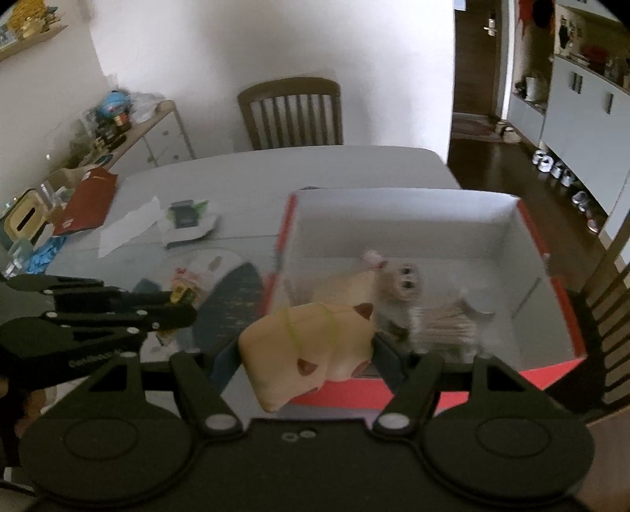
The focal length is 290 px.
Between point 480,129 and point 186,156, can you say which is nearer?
point 186,156

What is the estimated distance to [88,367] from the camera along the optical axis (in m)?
0.110

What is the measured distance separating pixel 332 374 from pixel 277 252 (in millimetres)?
168

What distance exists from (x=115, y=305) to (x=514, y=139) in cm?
297.5

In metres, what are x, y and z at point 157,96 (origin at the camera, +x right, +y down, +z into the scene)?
(-0.731, -0.833, 1.097)

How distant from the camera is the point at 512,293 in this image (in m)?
0.296

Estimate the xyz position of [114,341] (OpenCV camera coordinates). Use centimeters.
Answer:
(-10.2, 3.8, 12.6)

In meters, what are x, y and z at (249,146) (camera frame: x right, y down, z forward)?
(-0.294, -0.603, 1.335)

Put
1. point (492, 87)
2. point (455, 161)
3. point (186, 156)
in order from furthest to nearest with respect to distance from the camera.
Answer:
point (492, 87) → point (455, 161) → point (186, 156)

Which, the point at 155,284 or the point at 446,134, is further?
the point at 446,134

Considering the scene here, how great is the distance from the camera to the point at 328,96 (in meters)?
1.070

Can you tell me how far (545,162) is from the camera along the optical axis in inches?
65.28

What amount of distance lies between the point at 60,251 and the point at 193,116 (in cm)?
95.5

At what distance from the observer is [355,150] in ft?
1.948

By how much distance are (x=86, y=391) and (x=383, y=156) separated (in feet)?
2.013

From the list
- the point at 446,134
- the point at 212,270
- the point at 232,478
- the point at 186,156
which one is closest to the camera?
the point at 232,478

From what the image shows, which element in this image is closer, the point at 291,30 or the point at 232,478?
the point at 232,478

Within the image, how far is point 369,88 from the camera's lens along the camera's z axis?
3.516 ft

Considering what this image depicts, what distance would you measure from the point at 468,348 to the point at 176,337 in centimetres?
34.6

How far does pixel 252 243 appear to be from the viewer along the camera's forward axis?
446 mm

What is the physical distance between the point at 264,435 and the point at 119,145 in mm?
1241

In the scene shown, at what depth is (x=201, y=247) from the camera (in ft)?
1.503

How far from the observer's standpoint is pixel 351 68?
1.006m
